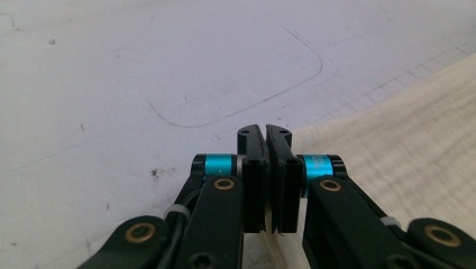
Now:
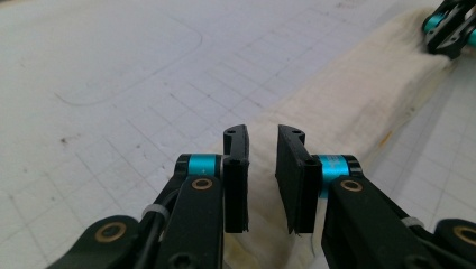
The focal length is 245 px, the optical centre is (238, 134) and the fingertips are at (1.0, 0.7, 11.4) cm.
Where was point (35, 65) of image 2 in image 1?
[131, 59]
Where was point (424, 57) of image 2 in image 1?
out of view
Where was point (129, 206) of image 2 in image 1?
out of view
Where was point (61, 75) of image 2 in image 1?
[157, 78]
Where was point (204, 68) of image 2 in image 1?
[327, 107]
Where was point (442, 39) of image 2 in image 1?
out of view
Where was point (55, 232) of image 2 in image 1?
out of view
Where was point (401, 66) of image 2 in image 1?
out of view
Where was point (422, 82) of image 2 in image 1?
out of view
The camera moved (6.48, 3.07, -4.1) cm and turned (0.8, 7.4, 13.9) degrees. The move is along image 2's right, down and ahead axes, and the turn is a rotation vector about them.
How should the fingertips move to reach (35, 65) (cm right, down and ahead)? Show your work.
Same point in image 1: (131, 59)
Lens distortion: small
Corrected for the turn = (131, 59) rotated by (-0.8, -7.4, -13.9) degrees = (76, 91)
Parallax in x = 76 - 35 = 41 px
Pixels from centre = 76 - 238 = -162 px
Depth = (focal length · move right - pixels from centre · move ahead) / parallax = (245 · 6.48 - (-162) · (-4.1)) / 41 = (1587.6 - 664.2) / 41 = 923.4 / 41 = 22.5 cm
Right of the camera ≈ -18.9 cm
Down from the camera ≈ -6.5 cm
From the fingertips = (right, down, depth) - fingertips = (-18.9, -6.5, 22.5) - (1.0, 0.7, 11.4) = (-19.9, -7.2, 11.1) cm
If I closed now, would that point be between the fingertips? no
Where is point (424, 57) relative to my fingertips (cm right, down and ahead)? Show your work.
Same point in image 1: out of view, so can't triangulate
Estimated depth ≈ 21.1 cm
Right of the camera ≈ 16.3 cm
Down from the camera ≈ -6.7 cm
From the fingertips = (right, down, depth) - fingertips = (16.3, -6.7, 21.1) - (1.0, 0.7, 11.4) = (15.3, -7.4, 9.7) cm
If I closed now, would that point be between the fingertips? no
